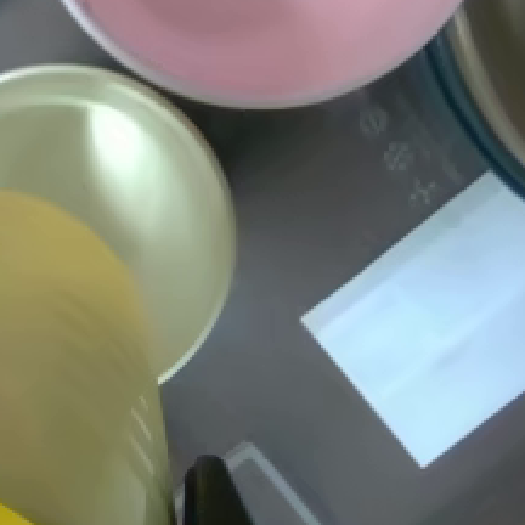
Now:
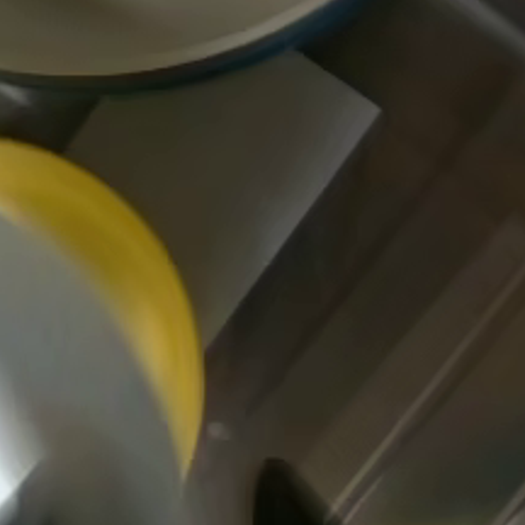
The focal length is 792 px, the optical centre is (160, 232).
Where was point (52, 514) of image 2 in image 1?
on the gripper
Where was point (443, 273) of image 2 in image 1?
out of view
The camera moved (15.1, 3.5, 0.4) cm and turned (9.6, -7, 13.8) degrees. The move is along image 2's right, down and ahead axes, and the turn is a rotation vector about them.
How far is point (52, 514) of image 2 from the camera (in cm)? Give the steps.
Match in image 1: it moves with the camera, so can't triangulate
Estimated depth ~ 8.8 cm
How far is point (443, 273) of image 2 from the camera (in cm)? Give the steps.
Match in image 1: out of view, so can't triangulate
Estimated depth ~ 24.1 cm
